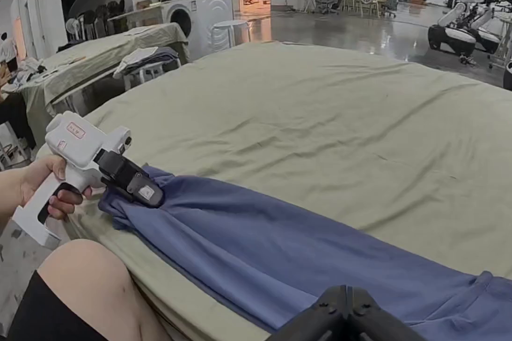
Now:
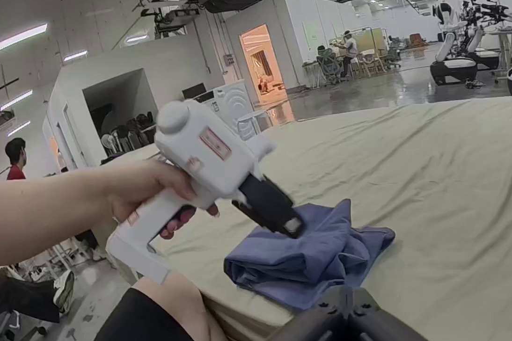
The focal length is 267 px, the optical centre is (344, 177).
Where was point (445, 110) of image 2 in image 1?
[458, 85]
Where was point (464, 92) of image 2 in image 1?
[456, 65]
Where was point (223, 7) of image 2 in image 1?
out of view
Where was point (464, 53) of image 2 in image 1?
[466, 27]
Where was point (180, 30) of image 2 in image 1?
out of view
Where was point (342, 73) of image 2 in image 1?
[334, 5]
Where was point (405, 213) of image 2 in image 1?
[423, 214]
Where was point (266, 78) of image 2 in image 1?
out of view
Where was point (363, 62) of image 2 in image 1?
[360, 1]
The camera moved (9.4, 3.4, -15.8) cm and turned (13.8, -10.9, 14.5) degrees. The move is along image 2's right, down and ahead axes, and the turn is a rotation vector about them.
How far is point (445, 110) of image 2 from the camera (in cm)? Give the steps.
In image 1: (458, 85)
Lens distortion: too large to triangulate
Depth ≈ 102.5 cm
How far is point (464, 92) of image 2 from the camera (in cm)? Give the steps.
In image 1: (456, 65)
Lens distortion: too large to triangulate
Depth ≈ 320.3 cm
